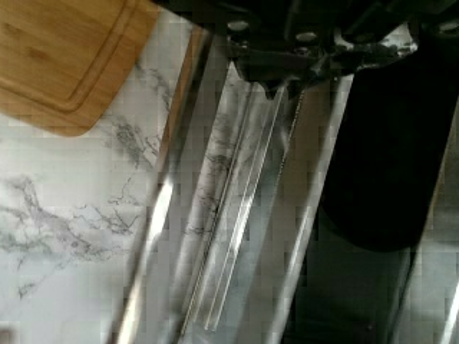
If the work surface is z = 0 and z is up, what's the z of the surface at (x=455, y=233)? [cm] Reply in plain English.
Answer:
Its height is 19.6cm.
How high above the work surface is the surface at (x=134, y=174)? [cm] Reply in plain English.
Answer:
Its height is 0.0cm.
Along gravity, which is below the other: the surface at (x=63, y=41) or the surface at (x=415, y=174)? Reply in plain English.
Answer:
The surface at (x=63, y=41) is lower.
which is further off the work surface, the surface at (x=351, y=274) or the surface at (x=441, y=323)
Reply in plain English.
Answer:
It's the surface at (x=441, y=323).
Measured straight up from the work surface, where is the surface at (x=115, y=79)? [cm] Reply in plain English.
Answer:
Its height is 1.9cm.
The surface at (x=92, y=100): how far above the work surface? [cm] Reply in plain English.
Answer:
Its height is 1.9cm.
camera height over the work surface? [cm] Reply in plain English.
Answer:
It's 33.3cm up.
